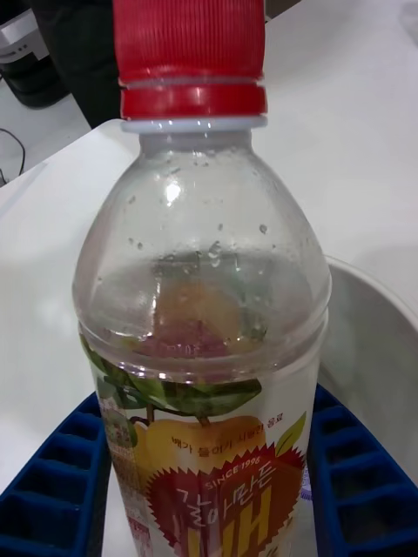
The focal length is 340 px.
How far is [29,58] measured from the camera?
6.092 feet

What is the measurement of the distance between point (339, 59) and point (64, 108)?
1.833 m

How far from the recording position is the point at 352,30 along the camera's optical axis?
66.4 centimetres

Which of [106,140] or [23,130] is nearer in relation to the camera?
[106,140]

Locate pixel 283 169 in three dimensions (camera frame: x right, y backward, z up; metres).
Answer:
(0.126, -0.551, 0.181)

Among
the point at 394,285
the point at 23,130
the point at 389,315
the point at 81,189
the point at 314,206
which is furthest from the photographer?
the point at 23,130

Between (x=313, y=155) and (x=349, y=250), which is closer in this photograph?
(x=349, y=250)

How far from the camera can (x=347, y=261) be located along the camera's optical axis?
477mm

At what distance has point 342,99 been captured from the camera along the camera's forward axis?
0.594 meters

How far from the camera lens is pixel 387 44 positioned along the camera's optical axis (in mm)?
631

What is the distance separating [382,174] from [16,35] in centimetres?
200.4

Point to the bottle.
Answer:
(205, 331)

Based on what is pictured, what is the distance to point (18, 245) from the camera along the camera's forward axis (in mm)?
580

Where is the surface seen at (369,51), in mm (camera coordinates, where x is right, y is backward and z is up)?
(307, -631, 429)

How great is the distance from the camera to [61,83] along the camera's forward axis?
1.999m

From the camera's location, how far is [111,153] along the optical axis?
626mm

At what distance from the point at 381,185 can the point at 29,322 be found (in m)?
0.575

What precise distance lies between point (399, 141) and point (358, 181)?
105 mm
